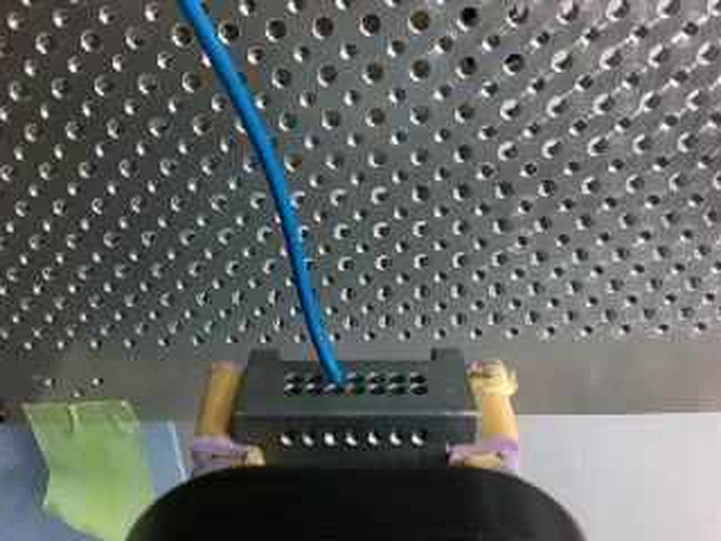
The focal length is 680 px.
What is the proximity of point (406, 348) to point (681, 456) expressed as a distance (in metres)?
0.208

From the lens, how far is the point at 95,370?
1.328ft

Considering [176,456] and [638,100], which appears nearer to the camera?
[638,100]

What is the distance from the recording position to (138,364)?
0.401 metres

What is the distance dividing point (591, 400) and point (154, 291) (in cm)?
26.3

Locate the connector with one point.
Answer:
(354, 433)

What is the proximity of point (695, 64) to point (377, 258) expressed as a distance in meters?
0.166

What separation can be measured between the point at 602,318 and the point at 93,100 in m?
0.280

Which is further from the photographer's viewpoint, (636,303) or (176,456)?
(176,456)

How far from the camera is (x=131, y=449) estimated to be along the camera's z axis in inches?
17.24

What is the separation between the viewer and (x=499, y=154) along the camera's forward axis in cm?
31.7

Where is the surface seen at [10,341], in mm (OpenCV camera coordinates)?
(-204, 41, 393)

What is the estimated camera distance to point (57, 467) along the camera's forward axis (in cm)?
45.0

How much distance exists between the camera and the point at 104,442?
43.7 cm

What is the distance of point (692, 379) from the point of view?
0.395 m

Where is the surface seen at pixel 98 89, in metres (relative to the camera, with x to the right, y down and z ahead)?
(-0.117, -0.081, 0.305)

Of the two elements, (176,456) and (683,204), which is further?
(176,456)

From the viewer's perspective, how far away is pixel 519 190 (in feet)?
1.074
